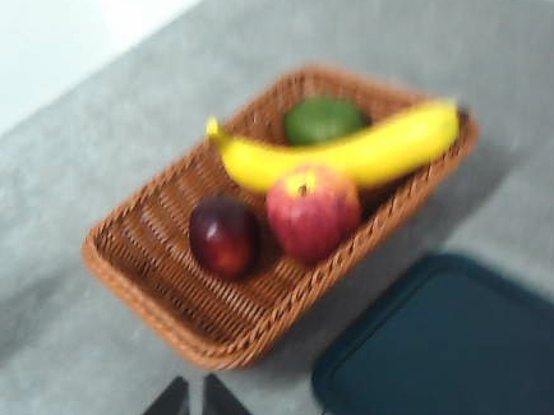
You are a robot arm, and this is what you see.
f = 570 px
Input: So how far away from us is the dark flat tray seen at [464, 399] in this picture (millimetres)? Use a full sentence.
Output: Along the camera's viewing axis, the dark flat tray seen at [464, 399] is 369 mm out.
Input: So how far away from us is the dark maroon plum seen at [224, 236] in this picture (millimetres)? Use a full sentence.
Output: Along the camera's viewing axis, the dark maroon plum seen at [224, 236] is 433 mm out.
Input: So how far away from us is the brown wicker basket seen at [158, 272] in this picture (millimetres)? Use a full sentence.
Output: Along the camera's viewing axis, the brown wicker basket seen at [158, 272] is 502 mm out.
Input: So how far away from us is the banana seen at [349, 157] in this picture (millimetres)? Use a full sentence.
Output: Along the camera's viewing axis, the banana seen at [349, 157] is 448 mm out.
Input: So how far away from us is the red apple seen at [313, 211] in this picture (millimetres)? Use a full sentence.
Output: Along the camera's viewing axis, the red apple seen at [313, 211] is 413 mm out.
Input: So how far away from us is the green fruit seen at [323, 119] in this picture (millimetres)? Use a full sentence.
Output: Along the camera's viewing axis, the green fruit seen at [323, 119] is 493 mm out.
